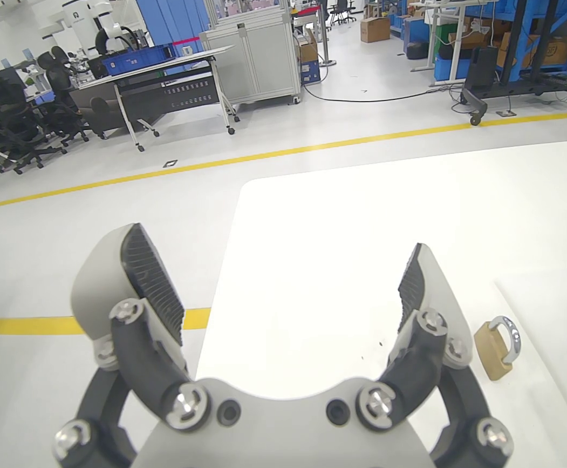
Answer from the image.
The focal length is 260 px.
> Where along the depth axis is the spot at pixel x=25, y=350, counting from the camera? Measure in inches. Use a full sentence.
Relative to the camera, the spot at pixel x=25, y=350 sits at a depth of 49.0 in.
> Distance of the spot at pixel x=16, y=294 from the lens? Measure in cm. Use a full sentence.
The spot at pixel x=16, y=294 has a depth from the camera of 158.4 cm.
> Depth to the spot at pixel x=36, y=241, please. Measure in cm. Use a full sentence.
The spot at pixel x=36, y=241 lies at roughly 198.8 cm from the camera.
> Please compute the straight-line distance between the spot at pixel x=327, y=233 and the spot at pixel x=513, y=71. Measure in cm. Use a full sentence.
Going straight from the spot at pixel x=327, y=233 to the spot at pixel x=513, y=71 covers 315.9 cm.
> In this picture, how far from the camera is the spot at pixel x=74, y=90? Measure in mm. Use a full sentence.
The distance from the camera to the spot at pixel x=74, y=90 is 3127 mm.
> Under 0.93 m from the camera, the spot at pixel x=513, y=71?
No.
